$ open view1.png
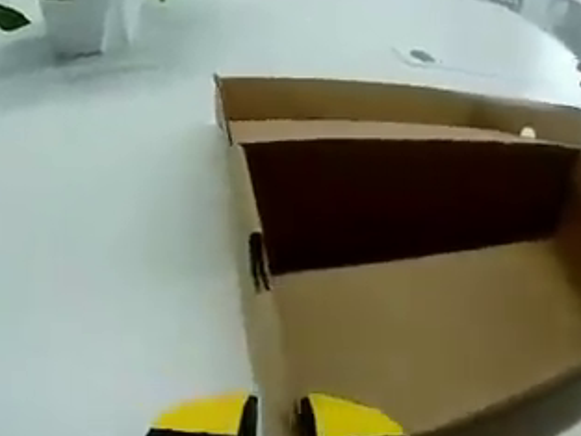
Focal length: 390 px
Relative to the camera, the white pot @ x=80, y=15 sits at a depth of 39.6 centimeters.
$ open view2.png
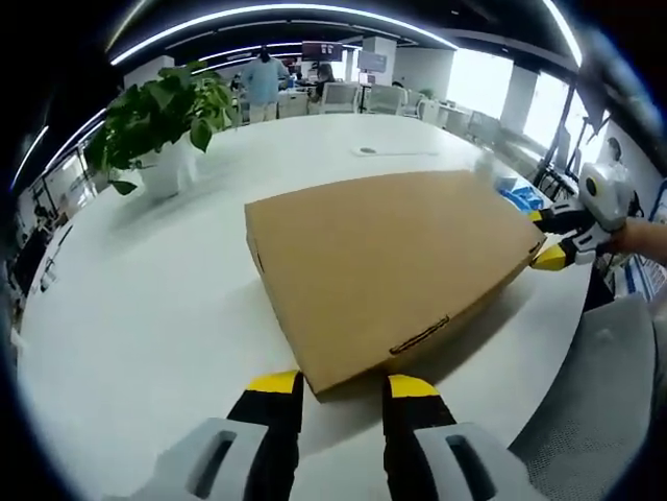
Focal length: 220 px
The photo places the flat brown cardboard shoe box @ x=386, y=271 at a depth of 12.7 centimeters.
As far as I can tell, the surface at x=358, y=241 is 14.2 centimeters from the camera.
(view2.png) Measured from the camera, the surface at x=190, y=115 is 25.6 centimeters away.
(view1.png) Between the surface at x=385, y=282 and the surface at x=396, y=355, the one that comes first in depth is the surface at x=396, y=355.
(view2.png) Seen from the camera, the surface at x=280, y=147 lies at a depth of 50.9 centimeters.
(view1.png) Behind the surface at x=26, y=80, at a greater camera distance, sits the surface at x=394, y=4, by 34.5 centimeters.
